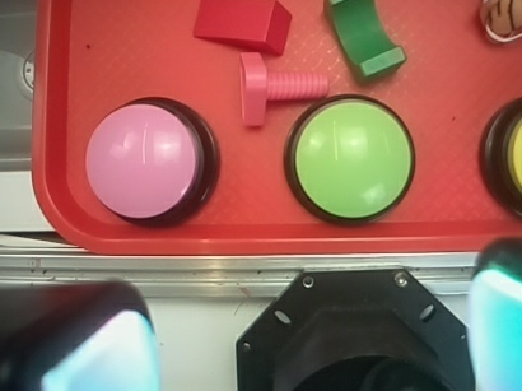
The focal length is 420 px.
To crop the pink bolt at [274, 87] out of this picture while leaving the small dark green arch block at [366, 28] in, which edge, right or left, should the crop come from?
left
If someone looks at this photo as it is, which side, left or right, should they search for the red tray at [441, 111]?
right
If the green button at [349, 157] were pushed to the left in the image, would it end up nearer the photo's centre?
yes
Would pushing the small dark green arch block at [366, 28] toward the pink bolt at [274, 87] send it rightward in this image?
no
